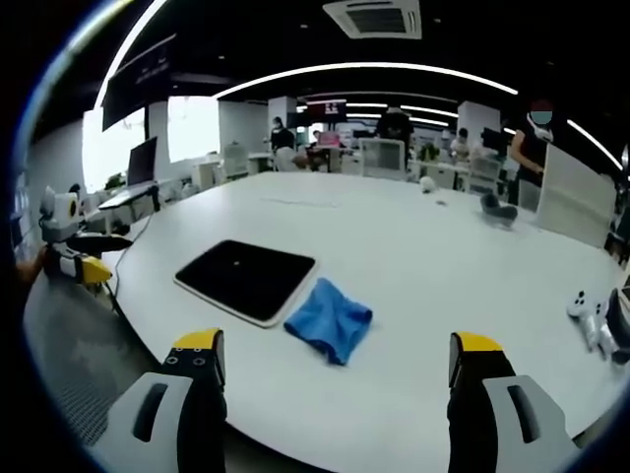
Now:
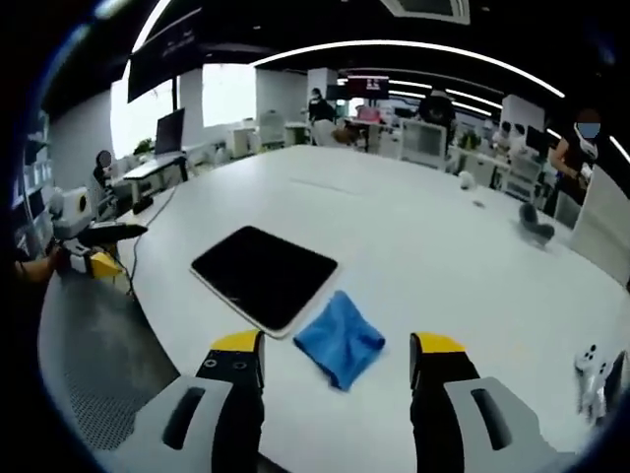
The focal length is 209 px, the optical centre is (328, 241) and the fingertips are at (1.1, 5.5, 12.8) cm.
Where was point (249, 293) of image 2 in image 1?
[234, 293]
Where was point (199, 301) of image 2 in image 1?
[185, 305]
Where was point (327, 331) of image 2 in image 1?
[315, 313]
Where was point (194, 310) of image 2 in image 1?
[181, 315]
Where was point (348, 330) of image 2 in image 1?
[336, 310]
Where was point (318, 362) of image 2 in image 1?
[311, 342]
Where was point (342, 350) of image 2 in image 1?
[332, 328]
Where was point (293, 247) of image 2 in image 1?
[272, 252]
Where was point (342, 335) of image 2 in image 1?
[330, 315]
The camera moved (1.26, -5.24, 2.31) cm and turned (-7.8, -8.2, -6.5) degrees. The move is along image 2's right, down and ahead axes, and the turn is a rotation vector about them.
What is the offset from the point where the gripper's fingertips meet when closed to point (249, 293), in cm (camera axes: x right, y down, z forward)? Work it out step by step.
Match in image 1: (234, 293)
Lens distortion: small
Without the rotation = (234, 293) rotated by (7.8, 8.2, 6.5) degrees = (266, 253)
Shift in y = 253 - 293 = -40 px
Pixels from centre = 253 - 241 = 12 px
Depth = (focal length × move down - pixels from centre × move ahead) / shift = (209 × (-5.24) - 12 × 2.31) / (-40) = (-1095.16 - 27.72) / (-40) = -1122.88 / (-40) = 28.1 cm
Right of the camera ≈ -11.5 cm
Down from the camera ≈ 7.5 cm
Offset = (right, down, depth) - fingertips = (-11.5, 7.5, 28.1) - (1.1, 5.5, 12.8) = (-12.6, 2.0, 15.3) cm
Would closing now pinch that exact spot? no
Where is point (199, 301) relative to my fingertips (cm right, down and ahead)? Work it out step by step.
Match in image 1: (185, 305)
Lens distortion: large, but it has little effect on this depth
Without the rotation = (185, 305) rotated by (7.8, 8.2, 6.5) degrees = (224, 258)
Shift in y = 258 - 301 = -43 px
Pixels from centre = 258 - 241 = 17 px
Depth = (focal length × move down - pixels from centre × move ahead) / shift = (209 × (-5.24) - 17 × 2.31) / (-43) = (-1095.16 - 39.27) / (-43) = -1134.43 / (-43) = 26.4 cm
Right of the camera ≈ -19.6 cm
Down from the camera ≈ 9.1 cm
Offset = (right, down, depth) - fingertips = (-19.6, 9.1, 26.4) - (1.1, 5.5, 12.8) = (-20.7, 3.6, 13.6) cm
Would closing now pinch that exact spot? no
